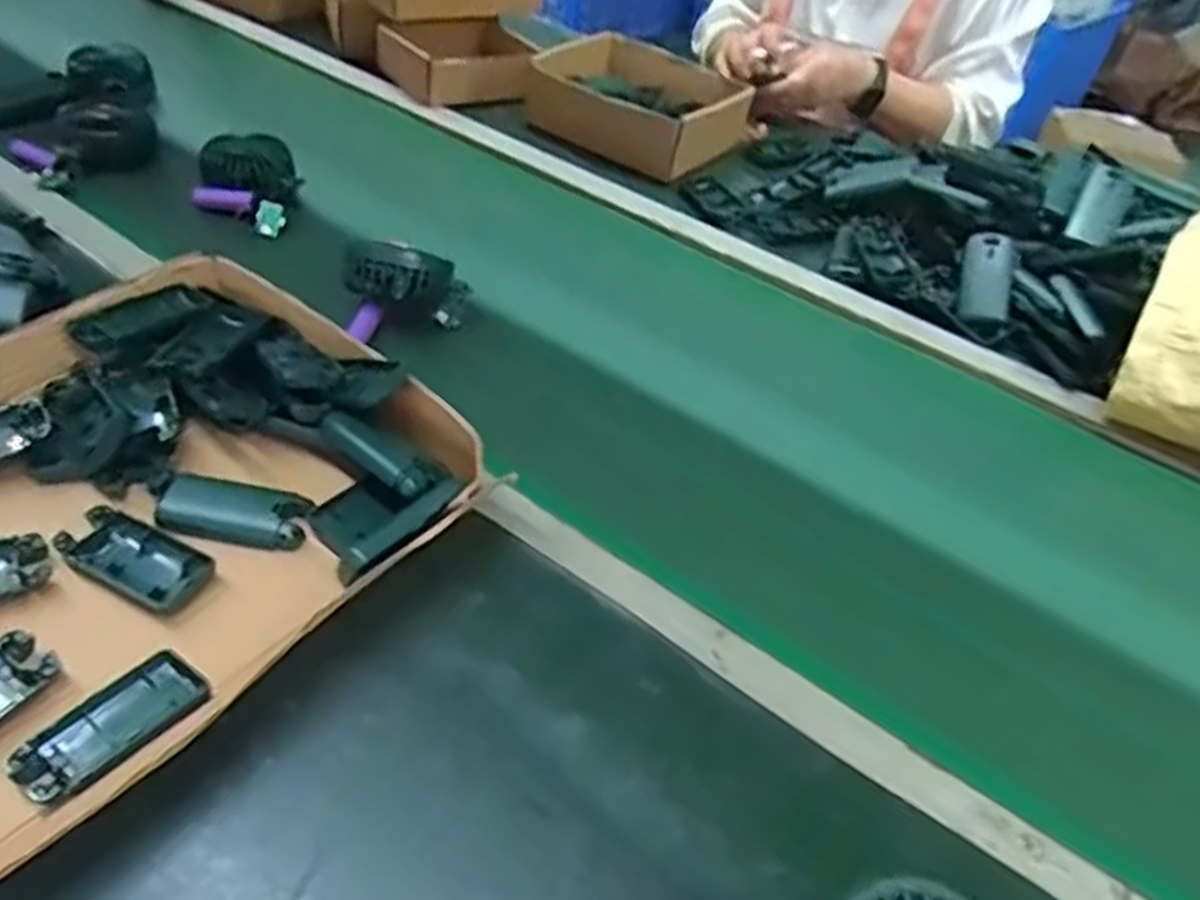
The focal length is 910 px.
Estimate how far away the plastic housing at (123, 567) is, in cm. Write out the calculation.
Edges: (58, 532), (188, 602)
Physical span ≈ 8.8 cm
Apparent span = √((188 − 58)² + (602 − 532)²) = 148 px
Depth = focal length × physical span / apparent span = 910 × 8.8 / 148 = 54.1 cm
